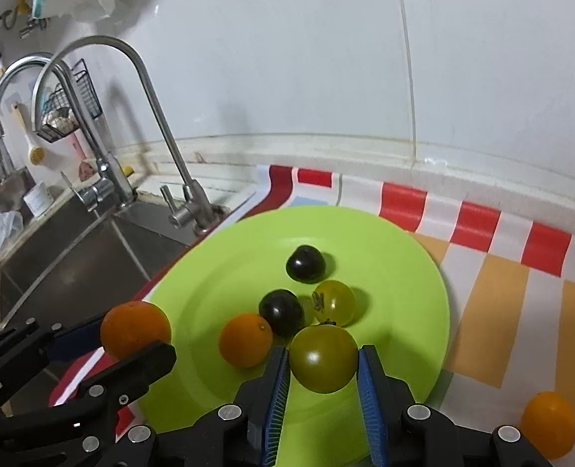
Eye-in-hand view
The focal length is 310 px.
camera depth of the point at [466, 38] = 16.0 centimeters
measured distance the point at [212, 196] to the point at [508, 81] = 35.3 centimeters
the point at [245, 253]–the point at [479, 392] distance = 20.6 centimeters
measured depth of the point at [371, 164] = 26.9 centimeters
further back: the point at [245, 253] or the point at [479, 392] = The point at [245, 253]
